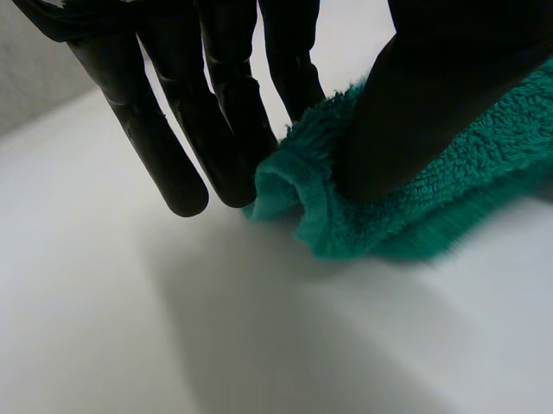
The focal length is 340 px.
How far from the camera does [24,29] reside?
481mm

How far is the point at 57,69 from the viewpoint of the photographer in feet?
1.719

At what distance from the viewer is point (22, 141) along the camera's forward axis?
0.451 metres

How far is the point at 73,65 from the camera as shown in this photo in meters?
0.533

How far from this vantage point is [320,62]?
1.208 ft

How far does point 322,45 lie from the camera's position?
0.400 m

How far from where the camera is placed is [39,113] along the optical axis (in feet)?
1.762

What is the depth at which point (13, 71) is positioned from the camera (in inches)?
19.48
